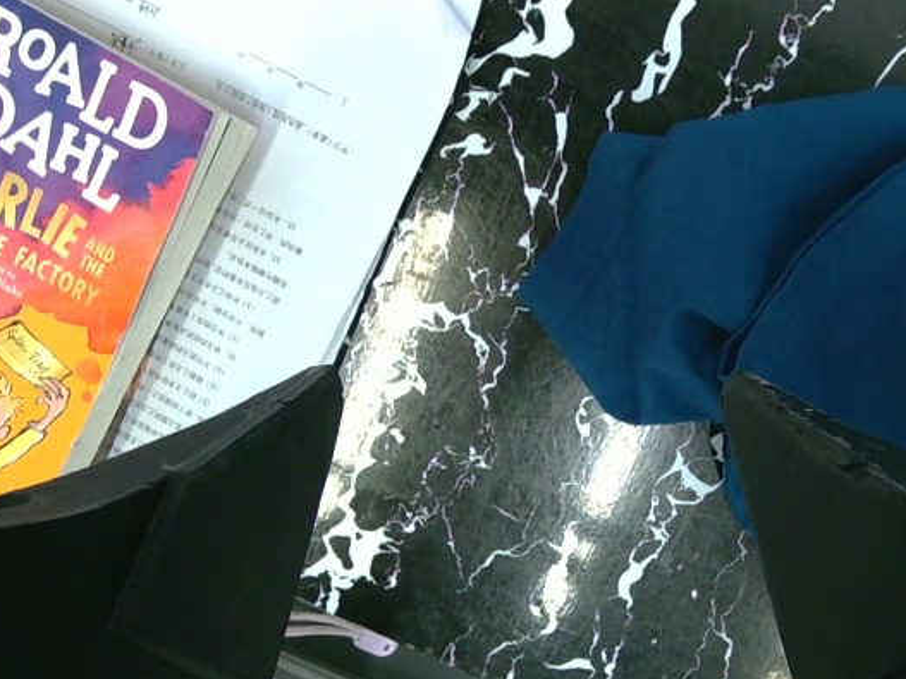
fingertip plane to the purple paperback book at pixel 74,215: 4.5 inches.
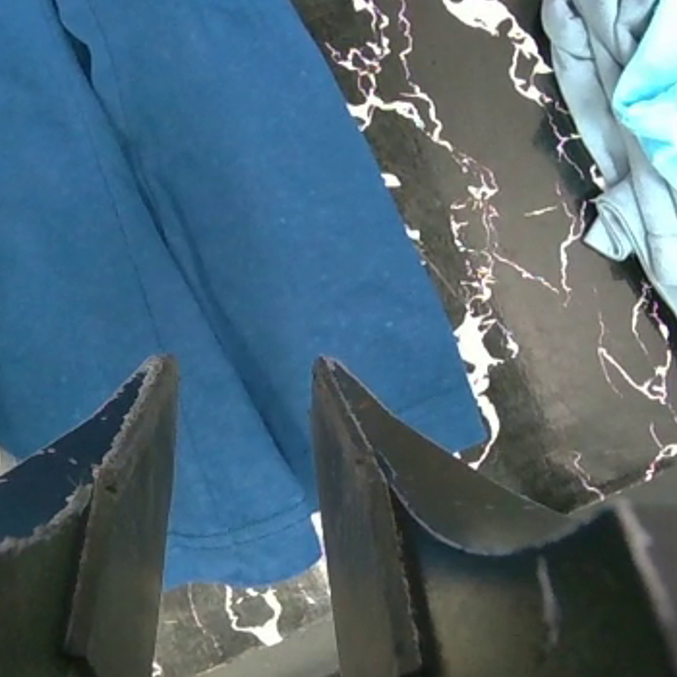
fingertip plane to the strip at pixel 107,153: 6.5 inches.
